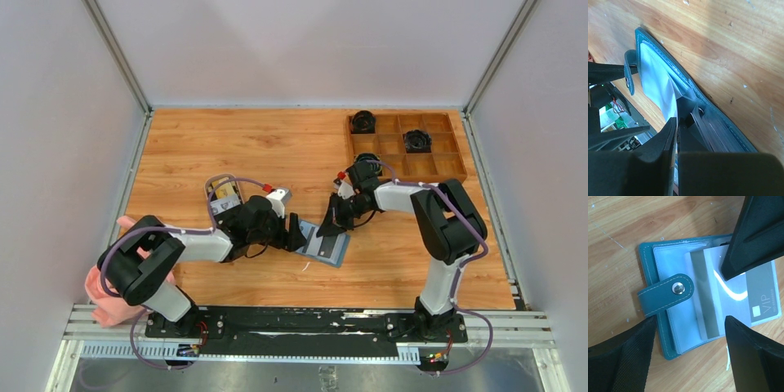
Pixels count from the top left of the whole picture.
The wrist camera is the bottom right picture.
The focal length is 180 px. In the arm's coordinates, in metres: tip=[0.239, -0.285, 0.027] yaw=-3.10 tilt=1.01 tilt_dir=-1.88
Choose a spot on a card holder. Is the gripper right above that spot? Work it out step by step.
Card holder: at (646, 273)
Spot straight below the gripper: (683, 316)
Offset right in the picture ≈ -0.034 m
Offset up in the picture ≈ 0.035 m
Picture right, in the arm's axes = (cos(yaw), sin(yaw)) = (cos(-3.10), sin(-3.10)) = (-0.999, -0.042)
Picture up, in the arm's axes = (-sin(yaw), cos(yaw)) = (0.042, -0.999)
Move = offset right × picture right + offset up × picture up = -0.034 × (-0.999, -0.042) + 0.035 × (0.042, -0.999) = (0.035, -0.034) m
Goal = tip + move = (0.239, -0.285) + (0.035, -0.034) = (0.274, -0.319) m
Length of the move = √(0.035² + (-0.034)²) = 0.049 m
Lined up (within 0.02 m)? 0.049 ≥ 0.02, so no
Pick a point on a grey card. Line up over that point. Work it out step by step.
Grey card: at (763, 290)
Spot straight below the gripper: (683, 316)
Offset right in the picture ≈ 0.087 m
Offset up in the picture ≈ 0.027 m
Picture right, in the arm's axes = (cos(yaw), sin(yaw)) = (cos(-3.10), sin(-3.10)) = (-0.999, -0.042)
Picture up, in the arm's axes = (-sin(yaw), cos(yaw)) = (0.042, -0.999)
Move = offset right × picture right + offset up × picture up = 0.087 × (-0.999, -0.042) + 0.027 × (0.042, -0.999) = (-0.086, -0.031) m
Goal = tip + move = (0.239, -0.285) + (-0.086, -0.031) = (0.153, -0.316) m
Length of the move = √((-0.086)² + (-0.031)²) = 0.091 m
Already lined up (within 0.02 m)? 0.091 ≥ 0.02, so no
